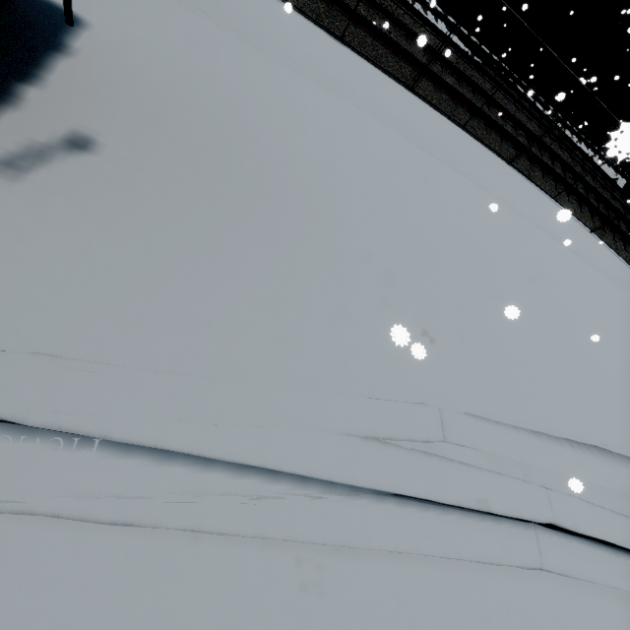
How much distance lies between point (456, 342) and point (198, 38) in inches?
198

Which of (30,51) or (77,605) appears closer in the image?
(77,605)

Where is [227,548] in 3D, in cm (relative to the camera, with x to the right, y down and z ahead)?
(-57, 154, 207)

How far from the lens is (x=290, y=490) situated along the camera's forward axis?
234cm

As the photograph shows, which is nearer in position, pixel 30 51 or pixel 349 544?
pixel 349 544

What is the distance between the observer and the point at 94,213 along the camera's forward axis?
7.75 ft

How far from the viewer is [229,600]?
6.41 ft

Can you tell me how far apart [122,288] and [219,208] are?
1193mm

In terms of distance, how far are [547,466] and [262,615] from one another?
3.35m

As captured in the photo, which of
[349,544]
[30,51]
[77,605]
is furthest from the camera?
[30,51]

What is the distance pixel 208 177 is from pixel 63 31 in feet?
6.28

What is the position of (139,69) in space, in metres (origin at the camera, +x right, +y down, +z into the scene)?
(-1.83, -2.55, 3.27)

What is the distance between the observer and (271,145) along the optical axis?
379 centimetres

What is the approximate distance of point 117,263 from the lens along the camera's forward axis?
2.28 meters

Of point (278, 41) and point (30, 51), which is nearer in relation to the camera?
point (30, 51)

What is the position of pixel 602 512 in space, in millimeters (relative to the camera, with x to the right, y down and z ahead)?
(3372, 2312, 3689)

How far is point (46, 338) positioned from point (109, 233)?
878 mm

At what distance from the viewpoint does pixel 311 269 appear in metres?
3.19

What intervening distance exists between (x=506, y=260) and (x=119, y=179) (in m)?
5.84

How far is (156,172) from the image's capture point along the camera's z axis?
9.20ft

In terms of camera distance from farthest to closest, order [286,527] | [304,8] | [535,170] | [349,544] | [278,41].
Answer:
[535,170]
[304,8]
[278,41]
[349,544]
[286,527]

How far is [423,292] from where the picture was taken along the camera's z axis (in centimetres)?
394

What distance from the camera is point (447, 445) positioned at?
3021mm
